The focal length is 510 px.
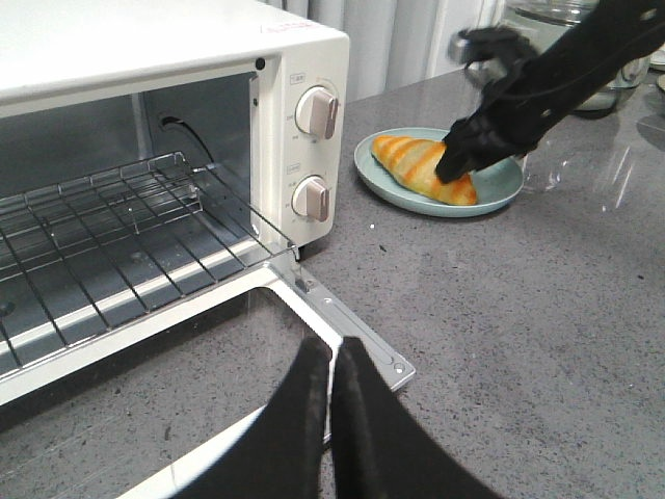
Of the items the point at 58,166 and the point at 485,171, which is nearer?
the point at 58,166

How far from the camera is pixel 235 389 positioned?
13.96 inches

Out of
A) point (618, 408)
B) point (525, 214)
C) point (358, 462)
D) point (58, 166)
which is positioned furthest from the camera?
point (525, 214)

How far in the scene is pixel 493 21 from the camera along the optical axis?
915mm

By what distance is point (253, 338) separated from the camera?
1.291ft

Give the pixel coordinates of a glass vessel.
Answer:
(553, 14)

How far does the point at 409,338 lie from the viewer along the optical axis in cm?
40.2

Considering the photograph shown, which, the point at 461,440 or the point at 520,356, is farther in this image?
the point at 520,356

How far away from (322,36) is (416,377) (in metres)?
0.246

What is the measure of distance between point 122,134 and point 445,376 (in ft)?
1.148

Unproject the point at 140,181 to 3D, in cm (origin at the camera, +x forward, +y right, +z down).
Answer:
(48.5, -18.1, -4.5)

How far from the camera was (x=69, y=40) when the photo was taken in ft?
0.980

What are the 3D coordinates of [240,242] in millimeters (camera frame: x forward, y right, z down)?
(410, -74, 11)

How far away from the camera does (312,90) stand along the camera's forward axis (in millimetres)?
357

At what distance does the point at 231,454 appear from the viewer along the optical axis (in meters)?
0.069

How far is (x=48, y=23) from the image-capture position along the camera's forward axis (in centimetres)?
32.6

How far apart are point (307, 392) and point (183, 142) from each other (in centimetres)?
40.9

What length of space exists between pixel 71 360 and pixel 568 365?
0.348m
